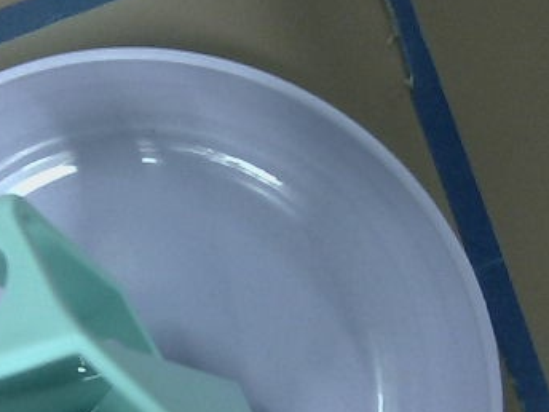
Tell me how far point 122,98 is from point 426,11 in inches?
3.70

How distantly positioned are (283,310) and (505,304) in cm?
6.7

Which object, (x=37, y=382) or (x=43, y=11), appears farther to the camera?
(x=43, y=11)

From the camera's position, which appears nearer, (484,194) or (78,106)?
(78,106)

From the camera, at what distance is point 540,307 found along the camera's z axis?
0.751 ft

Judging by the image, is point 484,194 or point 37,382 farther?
point 484,194

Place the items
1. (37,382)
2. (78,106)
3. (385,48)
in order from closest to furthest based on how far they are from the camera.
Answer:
(37,382) < (78,106) < (385,48)

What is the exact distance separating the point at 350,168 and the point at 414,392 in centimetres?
6.7

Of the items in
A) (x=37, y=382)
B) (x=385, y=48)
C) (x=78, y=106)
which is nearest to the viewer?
(x=37, y=382)

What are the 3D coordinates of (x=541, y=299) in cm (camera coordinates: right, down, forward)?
(8.0, 2.8, 22.9)

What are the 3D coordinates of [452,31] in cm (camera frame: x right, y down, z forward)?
(5.2, -5.2, 22.8)

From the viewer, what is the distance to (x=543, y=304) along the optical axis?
0.229 metres

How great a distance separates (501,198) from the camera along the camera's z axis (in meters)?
0.228

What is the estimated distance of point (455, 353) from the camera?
0.683ft

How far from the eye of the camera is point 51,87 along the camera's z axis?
0.201 metres

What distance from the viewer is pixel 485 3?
0.750 feet

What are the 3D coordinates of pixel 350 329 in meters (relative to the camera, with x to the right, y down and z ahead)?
(0.022, 0.037, 0.220)

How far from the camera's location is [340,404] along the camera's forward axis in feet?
0.723

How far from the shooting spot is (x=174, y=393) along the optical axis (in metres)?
0.144

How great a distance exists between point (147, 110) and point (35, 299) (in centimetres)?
8.8

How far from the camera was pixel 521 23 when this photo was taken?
0.229 meters

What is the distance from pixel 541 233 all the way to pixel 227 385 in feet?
0.344

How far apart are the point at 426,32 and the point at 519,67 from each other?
0.029m
